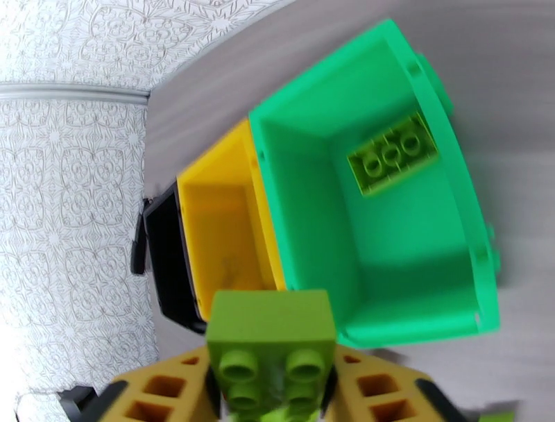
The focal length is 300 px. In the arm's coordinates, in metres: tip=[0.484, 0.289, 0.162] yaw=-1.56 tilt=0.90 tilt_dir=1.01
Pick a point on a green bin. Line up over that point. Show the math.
Green bin: at (394, 241)
Spot straight below the gripper: (421, 278)
Error right in the image ≈ -0.025 m
Error up in the image ≈ 0.024 m
Image right, in the arm's axes = (cos(yaw), sin(yaw)) = (cos(-1.56), sin(-1.56)) = (0.011, -1.000)
Image up, in the arm's axes = (-sin(yaw), cos(yaw)) = (1.000, 0.011)
Move = error right × image right + error up × image up = -0.025 × (0.011, -1.000) + 0.024 × (1.000, 0.011) = (0.024, 0.025) m
New position = tip + move = (0.484, 0.289) + (0.024, 0.025) = (0.508, 0.314) m
Length of the move = √(0.024² + 0.025²) = 0.035 m
Already lined up (within 0.02 m)? 0.035 ≥ 0.02, so no
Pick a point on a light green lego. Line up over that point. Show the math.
Light green lego: at (270, 340)
Spot straight below the gripper: (421, 278)
Error right in the image ≈ 0.016 m, after correcting for the viewing angle (in raw pixels, the point is left of the landing spot)
Error up in the image ≈ 0.020 m, after correcting for the viewing angle (in raw pixels, the point is below the landing spot)
Image right, in the arm's axes = (cos(yaw), sin(yaw)) = (cos(-1.56), sin(-1.56)) = (0.011, -1.000)
Image up, in the arm's axes = (-sin(yaw), cos(yaw)) = (1.000, 0.011)
Move = error right × image right + error up × image up = 0.016 × (0.011, -1.000) + 0.020 × (1.000, 0.011) = (0.020, -0.016) m
New position = tip + move = (0.484, 0.289) + (0.020, -0.016) = (0.504, 0.273) m
Length of the move = √(0.020² + (-0.016)²) = 0.026 m
Already lined up (within 0.02 m)? 0.026 ≥ 0.02, so no
